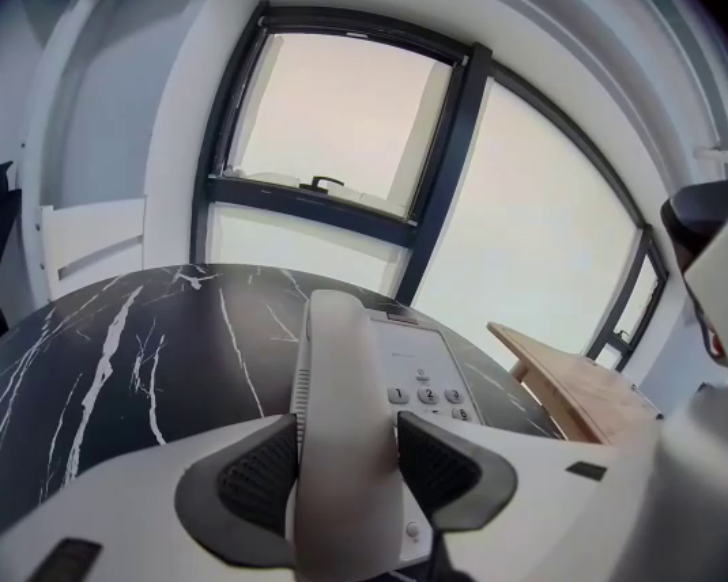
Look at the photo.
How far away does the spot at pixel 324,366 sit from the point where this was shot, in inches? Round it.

About 4 inches from the camera.

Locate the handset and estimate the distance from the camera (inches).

335,374, 4 inches

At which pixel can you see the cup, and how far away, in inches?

This photo doesn't show any cup.

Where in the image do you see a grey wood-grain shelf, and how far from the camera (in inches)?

I'd need a view that shows the grey wood-grain shelf, and this one doesn't.

